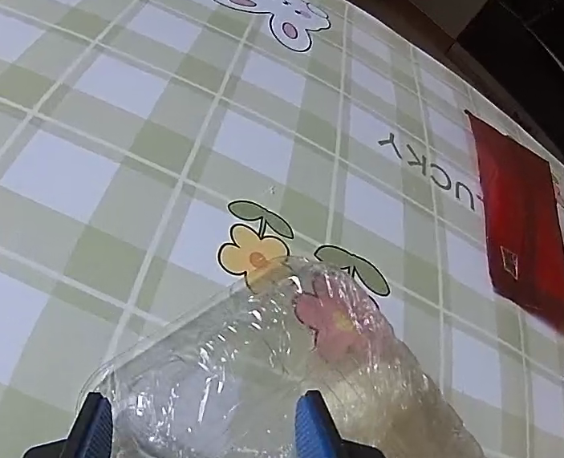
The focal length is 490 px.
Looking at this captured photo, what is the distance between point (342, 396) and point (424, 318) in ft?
0.278

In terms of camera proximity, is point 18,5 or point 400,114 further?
point 400,114

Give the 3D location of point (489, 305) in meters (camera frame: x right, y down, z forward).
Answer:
(0.112, 0.038, 0.246)

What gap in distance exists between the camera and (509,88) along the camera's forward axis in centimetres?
192.8

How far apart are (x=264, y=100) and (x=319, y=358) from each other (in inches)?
5.72

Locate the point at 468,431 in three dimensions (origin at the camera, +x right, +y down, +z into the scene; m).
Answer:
(0.083, 0.083, 0.189)

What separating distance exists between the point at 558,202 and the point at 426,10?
6.063 ft

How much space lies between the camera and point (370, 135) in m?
0.276

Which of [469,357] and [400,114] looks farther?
[400,114]

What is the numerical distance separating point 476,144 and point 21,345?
0.305 meters

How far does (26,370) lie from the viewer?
0.120 m

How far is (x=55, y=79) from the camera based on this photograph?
18.7cm

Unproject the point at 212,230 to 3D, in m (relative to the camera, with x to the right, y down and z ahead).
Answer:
(-0.026, 0.001, 0.181)

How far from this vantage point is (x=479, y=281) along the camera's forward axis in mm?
251

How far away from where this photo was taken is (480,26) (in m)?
1.860

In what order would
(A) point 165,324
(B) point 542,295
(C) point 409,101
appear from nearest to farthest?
1. (A) point 165,324
2. (B) point 542,295
3. (C) point 409,101

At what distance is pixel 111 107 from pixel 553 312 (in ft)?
0.901

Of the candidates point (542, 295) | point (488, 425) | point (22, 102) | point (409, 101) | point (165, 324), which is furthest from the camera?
point (409, 101)

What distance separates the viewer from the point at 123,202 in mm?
168

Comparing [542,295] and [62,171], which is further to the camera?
[542,295]

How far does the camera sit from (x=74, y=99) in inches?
7.31

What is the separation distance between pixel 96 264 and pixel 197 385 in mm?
54

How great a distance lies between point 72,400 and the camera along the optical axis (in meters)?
0.122
